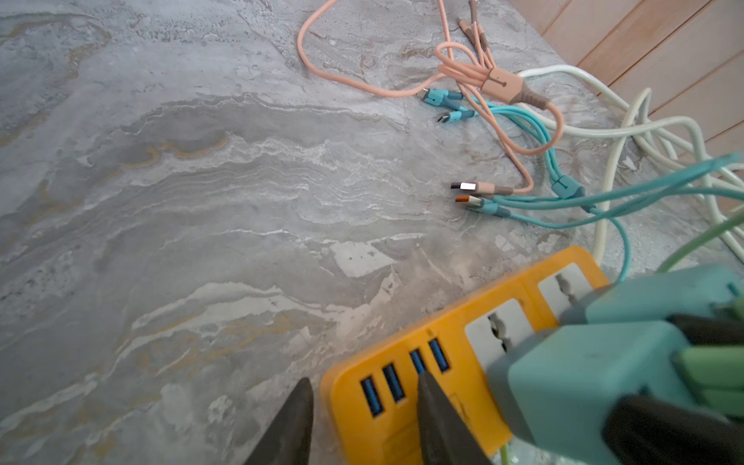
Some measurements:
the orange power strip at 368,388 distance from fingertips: 0.6cm
